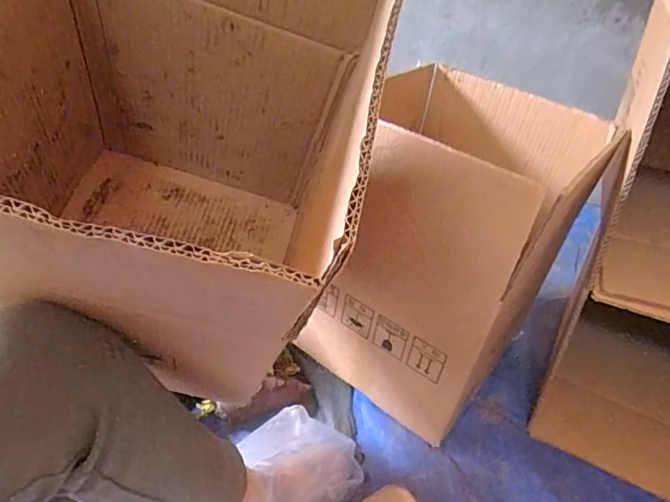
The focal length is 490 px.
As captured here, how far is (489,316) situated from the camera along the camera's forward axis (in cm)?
60.9

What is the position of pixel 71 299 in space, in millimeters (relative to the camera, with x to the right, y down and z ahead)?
(-184, 34, 344)

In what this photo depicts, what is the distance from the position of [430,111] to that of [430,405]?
0.495 m

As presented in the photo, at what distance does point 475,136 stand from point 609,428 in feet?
1.817

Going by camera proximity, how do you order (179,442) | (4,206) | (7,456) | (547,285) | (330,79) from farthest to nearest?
(547,285) > (330,79) > (179,442) > (7,456) > (4,206)

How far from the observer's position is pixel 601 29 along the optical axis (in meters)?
1.233

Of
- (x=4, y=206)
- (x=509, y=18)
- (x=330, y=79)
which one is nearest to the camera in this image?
(x=4, y=206)

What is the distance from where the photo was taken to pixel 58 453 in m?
0.344

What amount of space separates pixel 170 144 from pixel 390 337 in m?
0.422

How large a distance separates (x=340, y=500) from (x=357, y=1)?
1.945 feet

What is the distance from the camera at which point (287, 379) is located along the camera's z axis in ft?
2.683

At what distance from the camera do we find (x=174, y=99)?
2.008ft

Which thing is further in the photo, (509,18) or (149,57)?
(509,18)

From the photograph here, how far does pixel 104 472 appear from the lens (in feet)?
1.263

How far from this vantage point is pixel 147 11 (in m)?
0.505

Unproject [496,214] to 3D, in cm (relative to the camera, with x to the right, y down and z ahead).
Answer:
(18.6, -4.1, 56.6)

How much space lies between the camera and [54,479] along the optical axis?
347 mm

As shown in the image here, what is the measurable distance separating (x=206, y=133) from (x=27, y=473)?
0.449 m

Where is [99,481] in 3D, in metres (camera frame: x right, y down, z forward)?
(-0.186, 0.183, 0.389)

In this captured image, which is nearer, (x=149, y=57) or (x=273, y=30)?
(x=273, y=30)

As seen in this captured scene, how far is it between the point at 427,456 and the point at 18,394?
60.6cm

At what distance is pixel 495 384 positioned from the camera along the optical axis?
89.0cm
